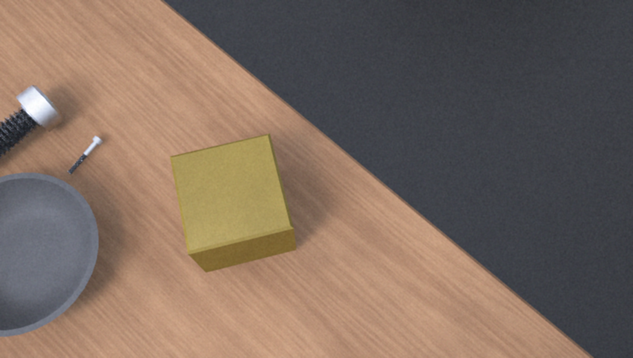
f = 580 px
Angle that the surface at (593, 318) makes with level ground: 0 degrees
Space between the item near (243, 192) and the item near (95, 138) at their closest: 0.056m
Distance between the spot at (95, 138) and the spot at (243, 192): 0.108m
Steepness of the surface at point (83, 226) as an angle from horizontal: 49 degrees
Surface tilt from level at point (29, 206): 38 degrees
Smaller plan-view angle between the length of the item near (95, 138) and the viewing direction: 33 degrees
